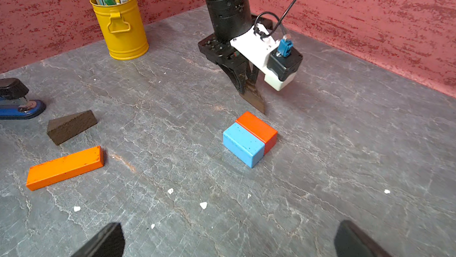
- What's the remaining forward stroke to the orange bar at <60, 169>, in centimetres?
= 17.1
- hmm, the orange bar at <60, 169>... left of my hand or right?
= left
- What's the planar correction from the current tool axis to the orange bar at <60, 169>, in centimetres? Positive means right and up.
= [-22.8, -11.2]
